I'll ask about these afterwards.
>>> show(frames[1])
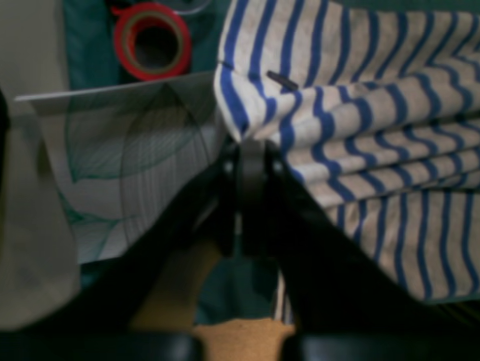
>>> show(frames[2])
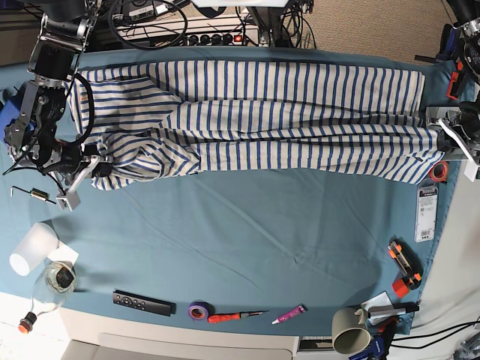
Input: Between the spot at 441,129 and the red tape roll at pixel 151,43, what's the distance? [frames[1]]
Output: They're about 221 mm apart.
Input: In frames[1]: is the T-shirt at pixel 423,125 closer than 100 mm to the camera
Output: no
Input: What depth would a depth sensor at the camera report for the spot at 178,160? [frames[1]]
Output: I'd estimate 193 mm.
